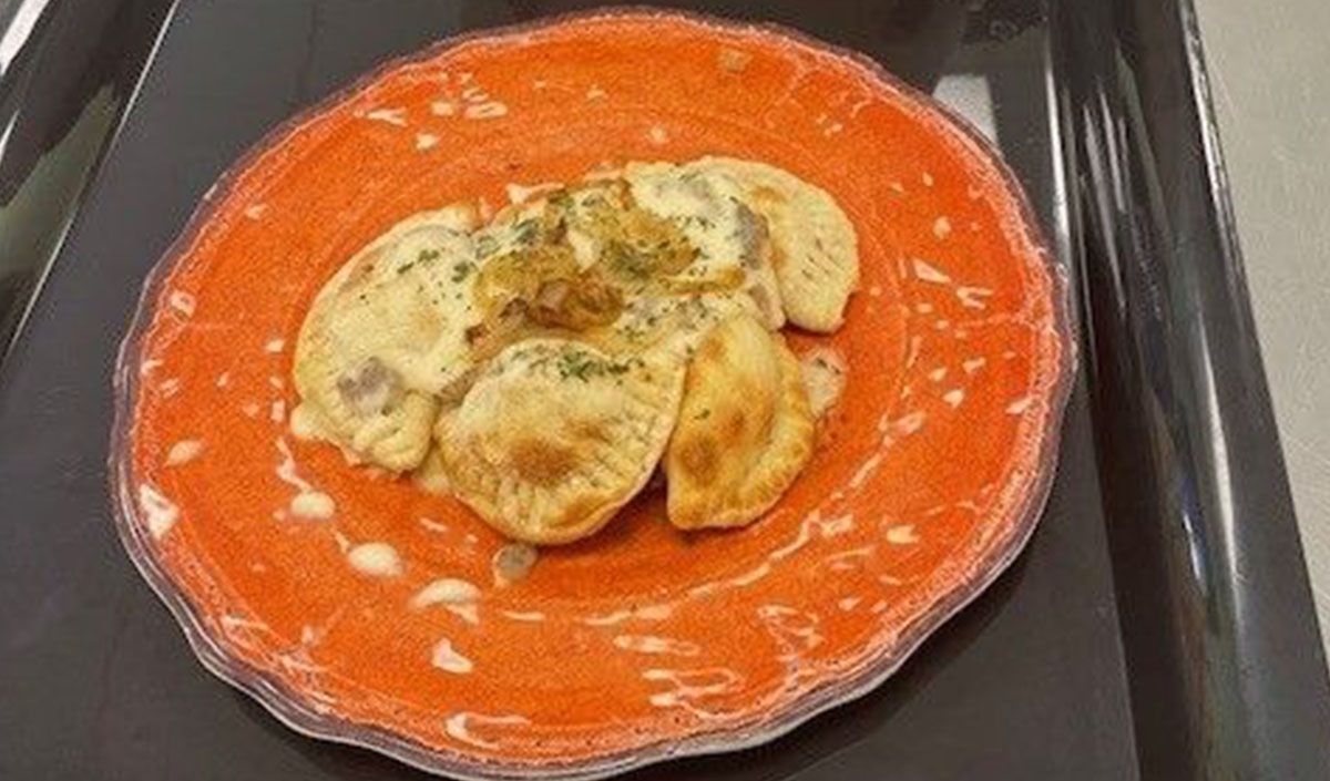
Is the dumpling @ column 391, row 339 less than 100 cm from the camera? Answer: yes
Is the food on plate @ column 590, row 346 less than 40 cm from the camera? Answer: no
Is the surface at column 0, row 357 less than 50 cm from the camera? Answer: no
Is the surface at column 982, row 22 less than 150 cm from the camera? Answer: yes
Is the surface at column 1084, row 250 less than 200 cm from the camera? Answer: yes
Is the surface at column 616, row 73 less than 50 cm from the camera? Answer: no
